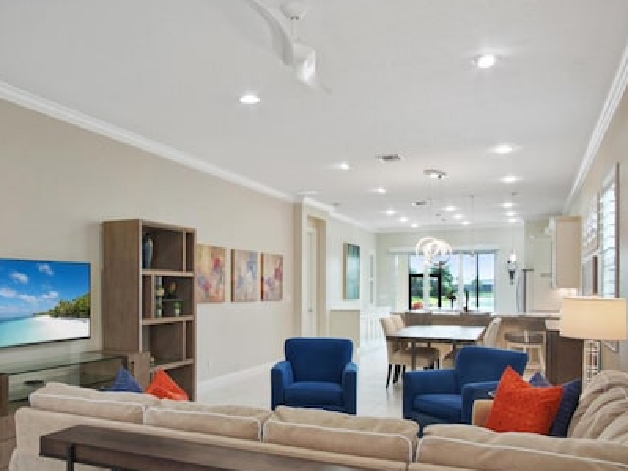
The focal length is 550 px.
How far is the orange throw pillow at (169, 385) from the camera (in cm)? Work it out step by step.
Edges: (149, 381), (189, 396)
True size ≈ 22.2 cm
Apparent size = sqrt((189 - 149)^2 + (396 - 381)^2) = 43 px
Depth = focal length * true size / apparent size = 550 * 22.2 / 43 = 284.0 cm
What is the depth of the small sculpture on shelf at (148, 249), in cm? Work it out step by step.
Edges: (147, 233), (147, 268)
True size ≈ 32.7 cm
Apparent size = 268 - 233 = 35 px
Depth = focal length * true size / apparent size = 550 * 32.7 / 35 = 513.9 cm
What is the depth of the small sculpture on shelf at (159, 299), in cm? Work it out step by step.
Edges: (159, 276), (159, 317)
True size ≈ 39.0 cm
Apparent size = 317 - 276 = 41 px
Depth = focal length * true size / apparent size = 550 * 39.0 / 41 = 523.2 cm
